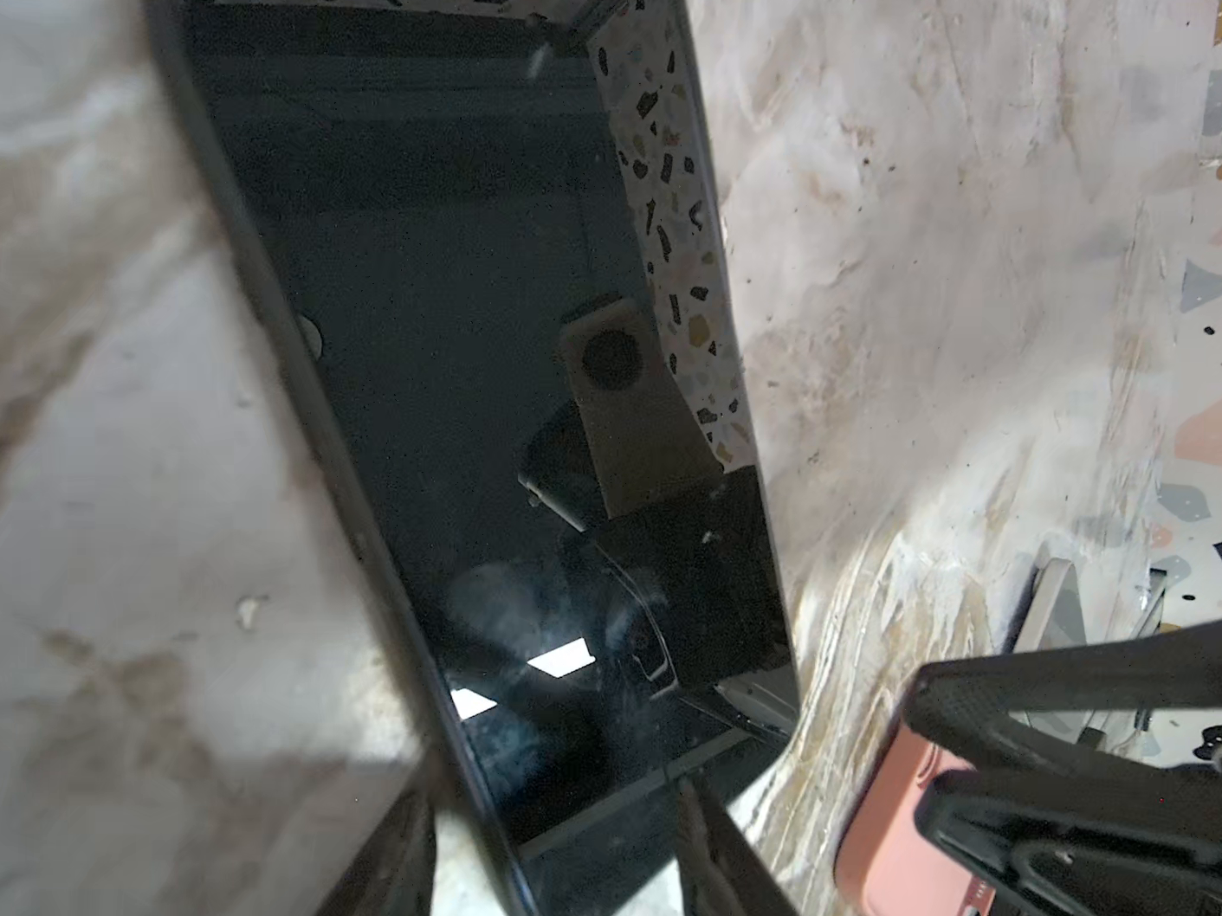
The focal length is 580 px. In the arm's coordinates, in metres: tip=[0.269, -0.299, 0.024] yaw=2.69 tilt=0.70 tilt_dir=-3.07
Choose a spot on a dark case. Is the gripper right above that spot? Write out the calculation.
Dark case: at (240, 216)
Going straight down, the gripper lands at: (510, 794)
Gap right in the picture: about -0.038 m
Gap up in the picture: about 0.085 m
Picture right, in the arm's axes = (cos(yaw), sin(yaw)) = (cos(2.69), sin(2.69)) = (-0.900, 0.436)
Picture up, in the arm's axes = (-sin(yaw), cos(yaw)) = (-0.436, -0.900)
Move = gap right * picture right + gap up * picture up = -0.038 * (-0.900, 0.436) + 0.085 * (-0.436, -0.900) = (-0.003, -0.093) m
Target = tip + move = (0.269, -0.299) + (-0.003, -0.093) = (0.266, -0.392) m
Distance to move = sqrt((-0.003)^2 + (-0.093)^2) = 0.093 m
Lined up (within 0.02 m)? 0.093 >= 0.02, so no
